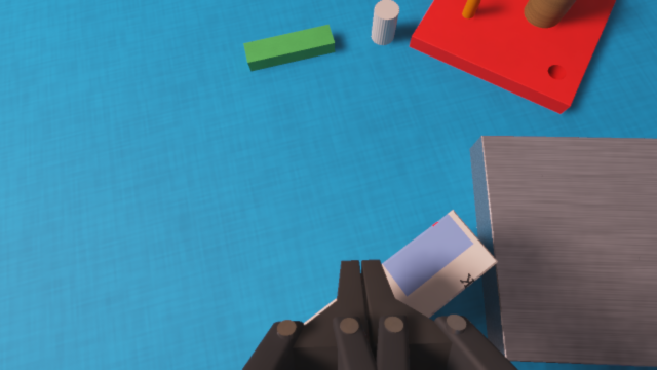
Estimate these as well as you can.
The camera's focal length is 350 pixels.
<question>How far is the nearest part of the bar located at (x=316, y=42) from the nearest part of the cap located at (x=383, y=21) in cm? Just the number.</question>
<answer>3.0</answer>
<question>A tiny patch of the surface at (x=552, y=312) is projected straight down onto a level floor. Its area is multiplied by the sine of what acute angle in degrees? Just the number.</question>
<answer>90</answer>
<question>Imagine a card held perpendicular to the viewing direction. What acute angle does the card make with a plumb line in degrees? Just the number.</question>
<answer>72</answer>
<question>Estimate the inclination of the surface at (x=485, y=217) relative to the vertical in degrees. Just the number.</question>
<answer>1</answer>
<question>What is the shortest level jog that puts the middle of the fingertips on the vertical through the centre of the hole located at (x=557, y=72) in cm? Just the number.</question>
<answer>20.4</answer>
